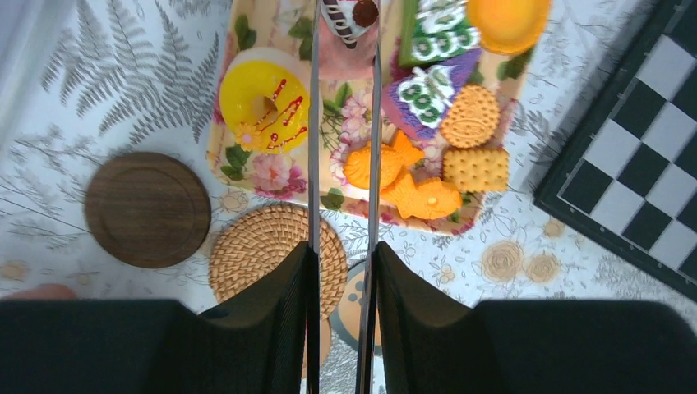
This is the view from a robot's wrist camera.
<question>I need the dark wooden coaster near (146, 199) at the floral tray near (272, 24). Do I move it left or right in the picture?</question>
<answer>right</answer>
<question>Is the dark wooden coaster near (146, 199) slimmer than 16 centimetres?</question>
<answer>yes</answer>
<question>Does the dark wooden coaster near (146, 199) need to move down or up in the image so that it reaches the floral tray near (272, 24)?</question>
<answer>up</answer>
